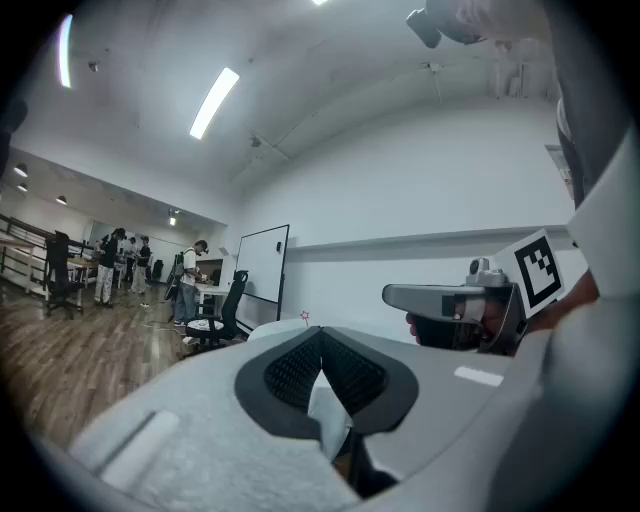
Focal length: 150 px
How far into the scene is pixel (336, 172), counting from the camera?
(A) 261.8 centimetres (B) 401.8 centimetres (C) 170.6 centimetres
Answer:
(C)
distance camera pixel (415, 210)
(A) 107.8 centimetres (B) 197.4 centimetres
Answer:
(A)
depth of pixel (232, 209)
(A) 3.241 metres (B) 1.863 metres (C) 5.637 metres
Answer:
(A)
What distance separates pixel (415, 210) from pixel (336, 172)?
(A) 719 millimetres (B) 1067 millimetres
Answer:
(B)
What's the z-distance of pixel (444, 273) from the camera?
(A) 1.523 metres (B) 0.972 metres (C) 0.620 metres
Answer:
(B)
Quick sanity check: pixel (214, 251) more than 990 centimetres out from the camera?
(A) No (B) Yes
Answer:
(A)
